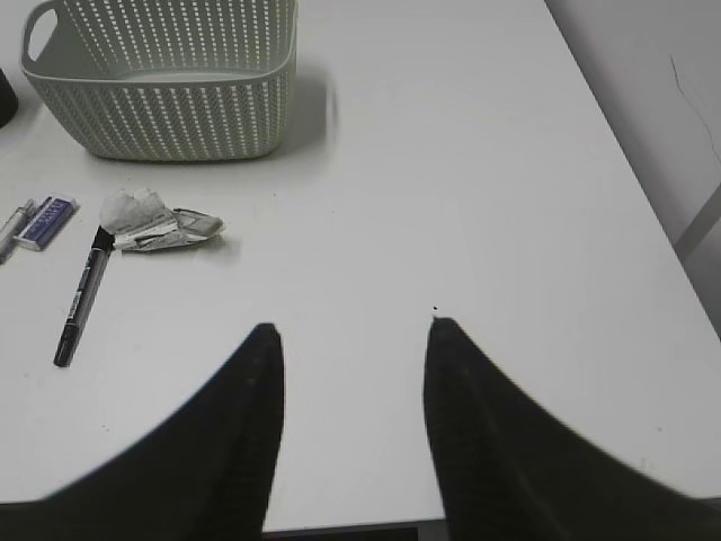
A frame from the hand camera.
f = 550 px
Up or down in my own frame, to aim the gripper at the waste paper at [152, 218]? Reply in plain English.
In gripper coordinates, pointing straight at the waste paper at [152, 218] requires the gripper to move down.
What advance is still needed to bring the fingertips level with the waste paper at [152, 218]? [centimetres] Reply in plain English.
The forward offset of the waste paper at [152, 218] from the gripper's fingertips along the tool axis is 28.0 centimetres.
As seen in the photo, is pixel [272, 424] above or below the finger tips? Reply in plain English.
Pixel [272, 424] appears below the finger tips in the photo.
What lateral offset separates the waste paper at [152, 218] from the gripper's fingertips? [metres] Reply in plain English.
The sideways correction needed to align the end effector with the waste paper at [152, 218] is 0.144 metres to the left.
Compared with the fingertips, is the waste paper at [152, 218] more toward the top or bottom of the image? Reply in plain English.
The waste paper at [152, 218] is nearer the top of the image than the fingertips.
